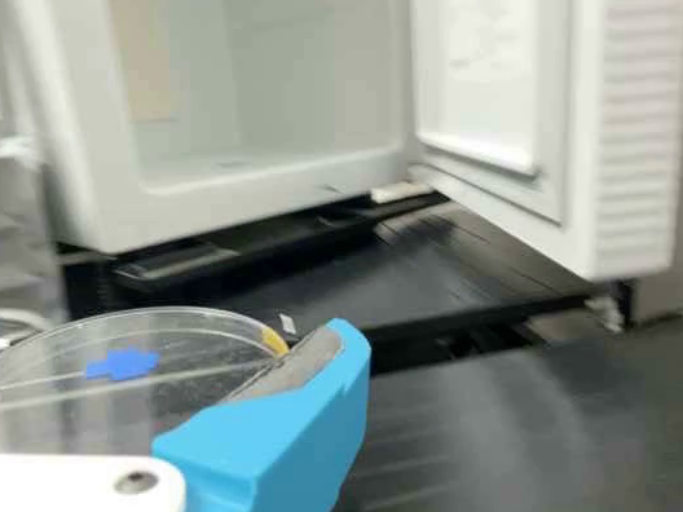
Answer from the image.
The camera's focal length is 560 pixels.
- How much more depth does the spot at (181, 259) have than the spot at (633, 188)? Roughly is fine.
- 12 centimeters
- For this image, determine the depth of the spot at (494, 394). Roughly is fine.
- 22 centimeters
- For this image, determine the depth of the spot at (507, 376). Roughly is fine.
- 23 centimeters
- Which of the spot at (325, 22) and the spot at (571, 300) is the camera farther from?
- the spot at (325, 22)
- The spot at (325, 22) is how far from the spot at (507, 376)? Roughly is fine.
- 46 centimeters
